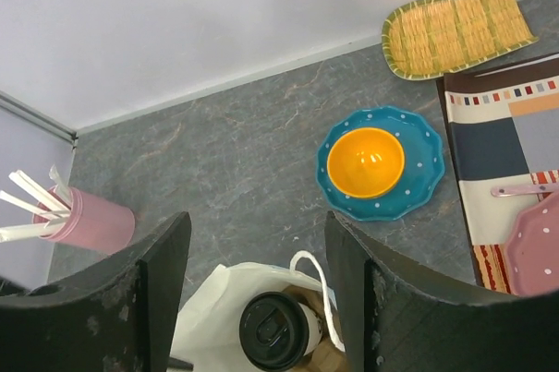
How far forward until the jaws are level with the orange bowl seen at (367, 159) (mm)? 291 mm from the fingertips.
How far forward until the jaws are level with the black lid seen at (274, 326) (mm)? 52 mm from the fingertips.
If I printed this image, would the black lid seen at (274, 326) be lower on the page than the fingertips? Yep.
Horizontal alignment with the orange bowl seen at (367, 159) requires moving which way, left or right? Pretty sure it's right.
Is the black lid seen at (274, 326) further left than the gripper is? Nope
